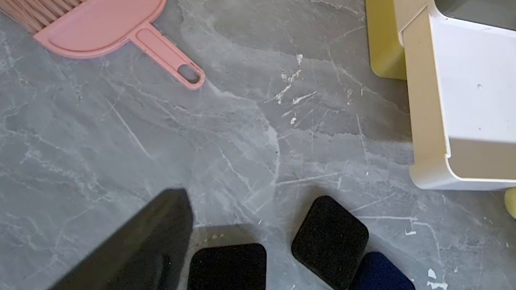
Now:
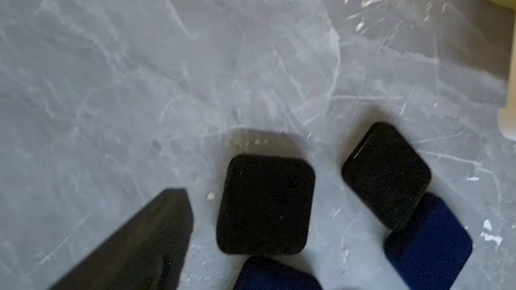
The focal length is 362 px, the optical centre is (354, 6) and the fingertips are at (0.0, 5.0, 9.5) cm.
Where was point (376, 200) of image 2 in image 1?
[321, 264]
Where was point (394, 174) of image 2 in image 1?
[333, 237]
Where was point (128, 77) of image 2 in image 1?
[99, 202]
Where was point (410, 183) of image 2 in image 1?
[349, 243]
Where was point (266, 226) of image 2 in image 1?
out of view
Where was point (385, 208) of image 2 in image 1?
[330, 270]
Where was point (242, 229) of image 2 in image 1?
out of view
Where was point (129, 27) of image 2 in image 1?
[99, 159]
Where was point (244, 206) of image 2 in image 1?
out of view
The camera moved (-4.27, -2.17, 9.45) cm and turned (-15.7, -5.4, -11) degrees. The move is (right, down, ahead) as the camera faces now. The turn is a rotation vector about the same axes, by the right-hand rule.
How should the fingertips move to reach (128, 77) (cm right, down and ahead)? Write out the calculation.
In image 1: (99, 202)
Lens distortion: small, but non-square pixels can throw off triangulation
Depth: about 23.7 cm
Right of the camera: about -14.9 cm
Down from the camera: about 4.4 cm
From the fingertips = (right, down, depth) - fingertips = (-14.9, 4.4, 23.7) - (0.0, 5.0, 9.5) = (-14.9, -0.6, 14.2) cm
Is that point where the fingertips would close? no
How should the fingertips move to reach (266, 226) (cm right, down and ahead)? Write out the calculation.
In image 1: out of view, so can't triangulate
Depth: about 23.3 cm
Right of the camera: about -5.7 cm
Down from the camera: about 13.3 cm
From the fingertips = (right, down, depth) - fingertips = (-5.7, 13.3, 23.3) - (0.0, 5.0, 9.5) = (-5.7, 8.3, 13.8) cm
Is that point where the fingertips would close? no
